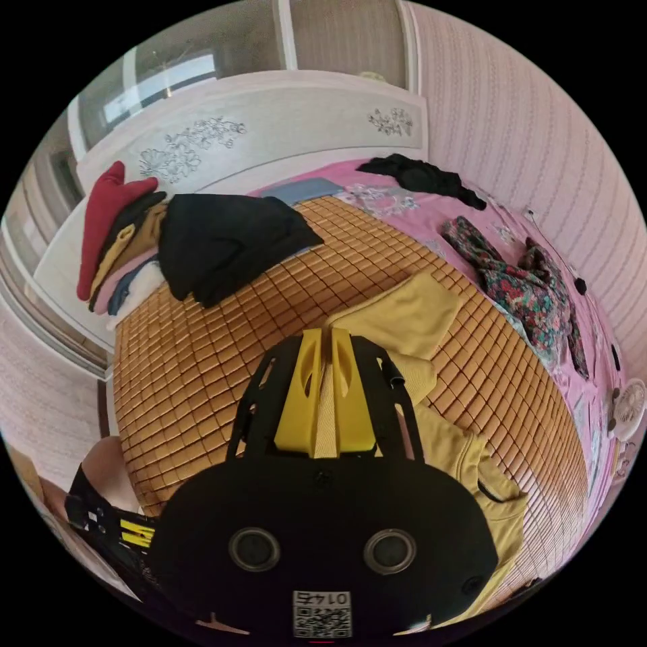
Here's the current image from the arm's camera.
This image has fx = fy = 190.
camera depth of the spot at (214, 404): 25 cm
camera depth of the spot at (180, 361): 29 cm
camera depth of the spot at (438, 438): 22 cm
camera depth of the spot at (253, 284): 37 cm
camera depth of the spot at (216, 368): 28 cm
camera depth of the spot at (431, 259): 39 cm
